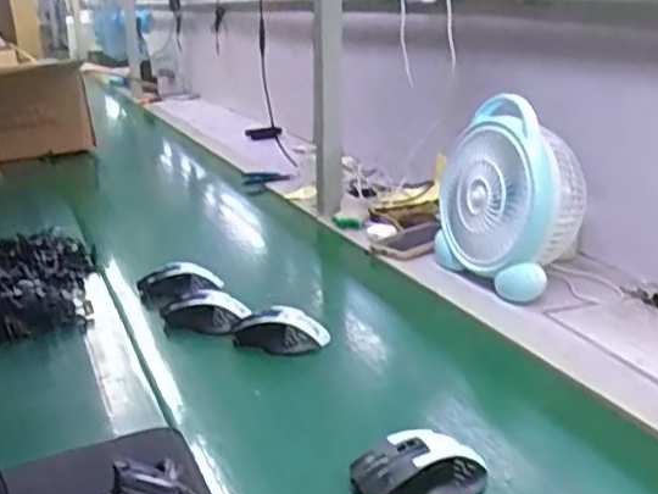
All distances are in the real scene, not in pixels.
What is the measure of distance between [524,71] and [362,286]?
0.45 m

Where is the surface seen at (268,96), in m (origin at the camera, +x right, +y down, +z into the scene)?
(-0.174, -0.433, 2.184)

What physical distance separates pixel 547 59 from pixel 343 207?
0.45 metres

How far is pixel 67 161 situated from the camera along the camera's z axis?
2131 mm

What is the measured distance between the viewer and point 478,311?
1.06 metres

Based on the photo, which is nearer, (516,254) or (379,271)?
(516,254)

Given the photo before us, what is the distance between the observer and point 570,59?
1182 millimetres

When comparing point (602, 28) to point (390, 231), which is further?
point (390, 231)

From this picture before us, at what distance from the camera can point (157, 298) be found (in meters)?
1.02

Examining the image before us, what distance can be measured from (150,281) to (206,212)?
1.45 m

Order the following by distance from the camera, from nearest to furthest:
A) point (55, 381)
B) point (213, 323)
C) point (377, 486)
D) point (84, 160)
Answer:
point (377, 486)
point (55, 381)
point (213, 323)
point (84, 160)

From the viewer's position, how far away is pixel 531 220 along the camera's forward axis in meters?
0.99

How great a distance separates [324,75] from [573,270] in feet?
2.16

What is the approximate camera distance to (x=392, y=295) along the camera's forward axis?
1235mm

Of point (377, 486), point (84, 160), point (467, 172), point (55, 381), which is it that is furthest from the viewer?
point (84, 160)

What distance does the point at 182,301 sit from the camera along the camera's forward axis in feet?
3.21

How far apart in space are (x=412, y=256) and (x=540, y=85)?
353 mm

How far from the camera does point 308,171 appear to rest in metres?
1.69

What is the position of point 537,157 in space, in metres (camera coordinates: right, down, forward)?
(0.269, -0.115, 0.974)

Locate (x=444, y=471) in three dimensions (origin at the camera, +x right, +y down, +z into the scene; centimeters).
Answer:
(9.4, 18.2, 61.2)

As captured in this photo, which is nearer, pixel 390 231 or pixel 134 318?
pixel 134 318

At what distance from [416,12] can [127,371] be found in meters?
0.95

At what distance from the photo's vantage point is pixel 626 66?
3.651 feet
